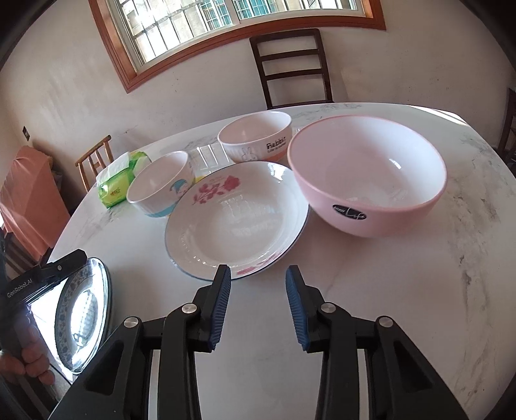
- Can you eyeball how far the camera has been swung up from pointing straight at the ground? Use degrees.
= 45
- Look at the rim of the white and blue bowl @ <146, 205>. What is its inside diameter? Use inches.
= 4.2
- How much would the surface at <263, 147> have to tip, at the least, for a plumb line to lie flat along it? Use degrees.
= 2
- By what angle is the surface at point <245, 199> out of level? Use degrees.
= 6
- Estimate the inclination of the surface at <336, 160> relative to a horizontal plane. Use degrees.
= 37
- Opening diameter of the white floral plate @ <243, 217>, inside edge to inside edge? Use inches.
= 6.2
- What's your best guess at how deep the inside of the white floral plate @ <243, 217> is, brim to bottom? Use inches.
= 1.1
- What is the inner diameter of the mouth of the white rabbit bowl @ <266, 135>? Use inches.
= 4.2
